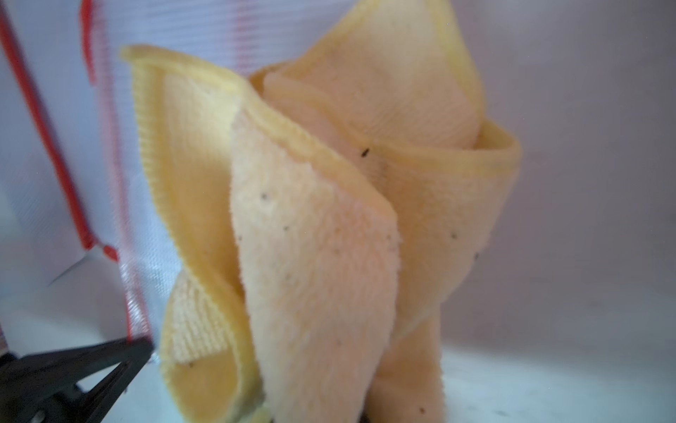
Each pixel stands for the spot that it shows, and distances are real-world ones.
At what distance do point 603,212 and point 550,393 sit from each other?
6.7cm

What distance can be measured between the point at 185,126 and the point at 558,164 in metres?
0.11

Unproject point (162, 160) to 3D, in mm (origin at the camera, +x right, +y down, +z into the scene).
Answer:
(-45, -13, 64)

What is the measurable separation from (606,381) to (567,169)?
0.07 meters

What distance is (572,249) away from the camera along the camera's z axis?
79 millimetres

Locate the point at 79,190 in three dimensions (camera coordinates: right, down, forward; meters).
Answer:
(-0.194, -0.015, 0.184)

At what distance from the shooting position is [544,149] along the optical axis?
0.252 feet

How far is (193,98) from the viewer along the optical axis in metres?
0.06

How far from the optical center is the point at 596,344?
8.2cm

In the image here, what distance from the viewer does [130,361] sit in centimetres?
18.1

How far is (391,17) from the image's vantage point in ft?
0.22

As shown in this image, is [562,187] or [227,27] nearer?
[562,187]

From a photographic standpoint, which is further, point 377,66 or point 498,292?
point 498,292

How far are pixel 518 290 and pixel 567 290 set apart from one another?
1.4 cm

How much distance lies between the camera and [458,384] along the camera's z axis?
103mm

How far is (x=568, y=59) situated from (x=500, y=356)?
9.9cm

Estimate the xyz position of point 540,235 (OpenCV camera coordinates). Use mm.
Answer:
(73, 8, 82)

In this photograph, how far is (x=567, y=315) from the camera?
0.08 m

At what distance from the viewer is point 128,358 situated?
0.18m

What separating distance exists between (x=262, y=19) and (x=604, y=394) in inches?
7.09
